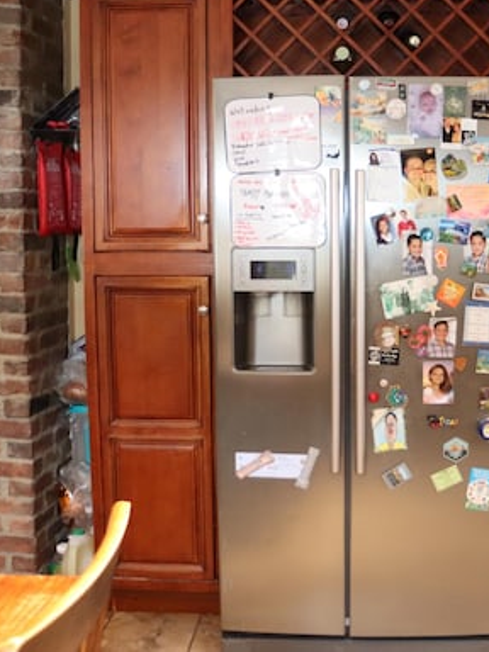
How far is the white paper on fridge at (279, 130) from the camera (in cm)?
229.1
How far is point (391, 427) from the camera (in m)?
2.346
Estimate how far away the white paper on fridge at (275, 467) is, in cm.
237.7
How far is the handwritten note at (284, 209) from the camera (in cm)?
230.5
